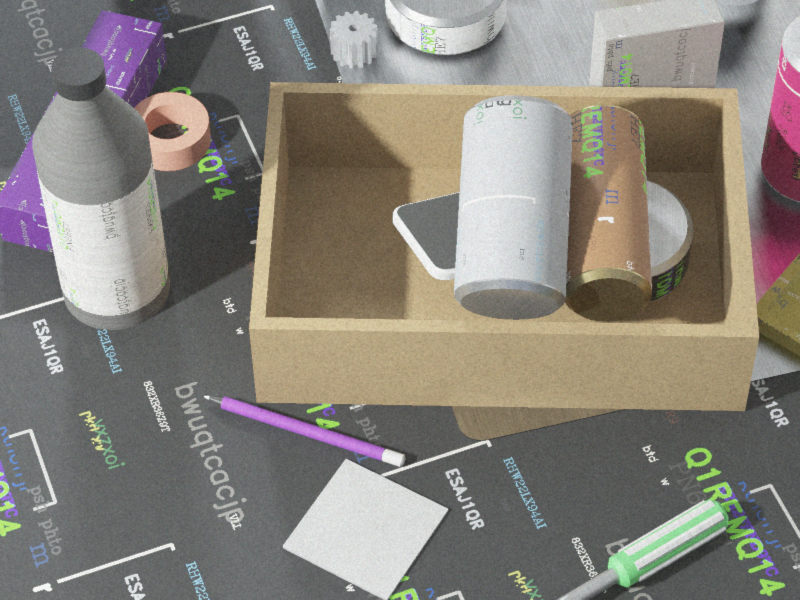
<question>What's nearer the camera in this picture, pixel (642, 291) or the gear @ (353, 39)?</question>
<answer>Pixel (642, 291)</answer>
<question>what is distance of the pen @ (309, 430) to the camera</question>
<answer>1.36 metres</answer>
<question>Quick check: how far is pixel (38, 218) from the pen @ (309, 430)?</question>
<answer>0.23 metres</answer>
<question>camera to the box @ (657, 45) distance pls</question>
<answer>1.47 metres</answer>
